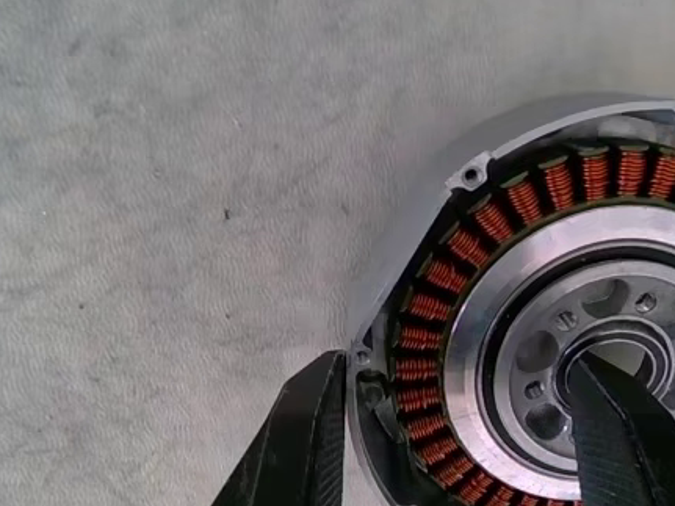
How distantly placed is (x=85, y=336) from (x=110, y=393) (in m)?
0.013

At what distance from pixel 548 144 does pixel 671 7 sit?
2.38 inches

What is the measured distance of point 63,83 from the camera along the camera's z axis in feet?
0.352

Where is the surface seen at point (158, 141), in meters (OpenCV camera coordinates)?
(-0.031, -0.020, 0.113)

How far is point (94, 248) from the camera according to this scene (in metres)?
0.115

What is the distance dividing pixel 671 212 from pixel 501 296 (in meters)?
0.031

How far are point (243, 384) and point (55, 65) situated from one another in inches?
2.65

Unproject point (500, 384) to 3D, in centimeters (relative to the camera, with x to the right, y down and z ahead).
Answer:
(2.8, 2.2, 10.3)

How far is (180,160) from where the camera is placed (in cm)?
11.5

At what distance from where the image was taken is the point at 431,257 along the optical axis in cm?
10.0

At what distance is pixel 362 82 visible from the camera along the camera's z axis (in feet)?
0.391

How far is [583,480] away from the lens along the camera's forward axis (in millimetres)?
86

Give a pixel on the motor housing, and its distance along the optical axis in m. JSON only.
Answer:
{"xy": [617, 328], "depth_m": 0.101}

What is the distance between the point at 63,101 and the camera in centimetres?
10.8

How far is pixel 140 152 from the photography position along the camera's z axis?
0.113 meters
